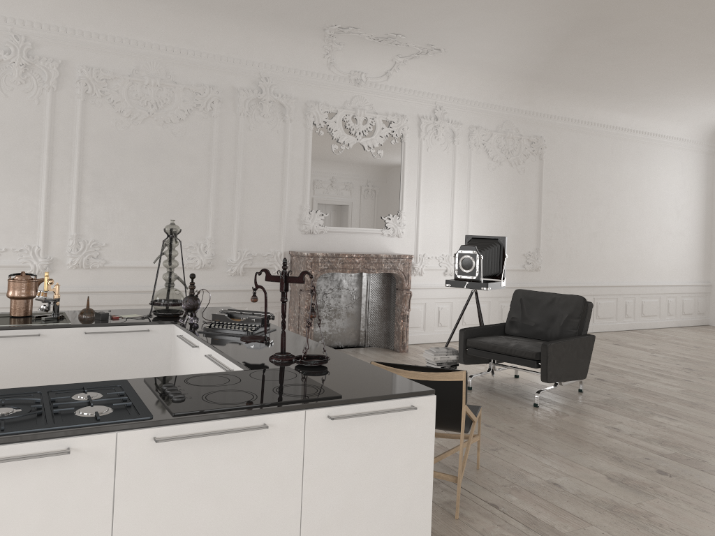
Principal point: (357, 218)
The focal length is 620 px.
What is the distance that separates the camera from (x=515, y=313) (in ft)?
21.4

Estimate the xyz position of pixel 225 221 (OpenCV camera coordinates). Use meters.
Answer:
(-1.52, 0.03, 7.15)

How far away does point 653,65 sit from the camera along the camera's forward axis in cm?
798

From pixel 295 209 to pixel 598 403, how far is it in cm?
397

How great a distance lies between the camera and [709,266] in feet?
38.7

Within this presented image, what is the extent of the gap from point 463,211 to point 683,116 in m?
5.03

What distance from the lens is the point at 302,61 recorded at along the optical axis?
24.8ft

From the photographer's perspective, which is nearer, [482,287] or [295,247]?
[482,287]

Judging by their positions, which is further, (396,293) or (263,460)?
(396,293)

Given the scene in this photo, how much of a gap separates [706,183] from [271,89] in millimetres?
8883

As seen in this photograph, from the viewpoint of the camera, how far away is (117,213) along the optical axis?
21.5ft

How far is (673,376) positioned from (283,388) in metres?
6.20

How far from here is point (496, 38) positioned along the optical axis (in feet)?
23.5

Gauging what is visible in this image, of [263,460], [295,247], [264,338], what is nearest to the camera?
[263,460]

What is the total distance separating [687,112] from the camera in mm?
10730

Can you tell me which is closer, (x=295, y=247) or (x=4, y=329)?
(x=4, y=329)

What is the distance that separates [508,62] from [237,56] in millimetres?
3525

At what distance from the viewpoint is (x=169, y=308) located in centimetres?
408

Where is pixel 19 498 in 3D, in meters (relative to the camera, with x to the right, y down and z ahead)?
(-0.96, 0.80, 1.76)

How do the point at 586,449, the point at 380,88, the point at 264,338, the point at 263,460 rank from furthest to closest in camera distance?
the point at 380,88, the point at 586,449, the point at 264,338, the point at 263,460

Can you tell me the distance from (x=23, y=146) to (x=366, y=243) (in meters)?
4.09

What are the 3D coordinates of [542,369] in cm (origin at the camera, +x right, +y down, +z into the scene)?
(164, 134, 548)

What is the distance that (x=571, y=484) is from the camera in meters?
3.83
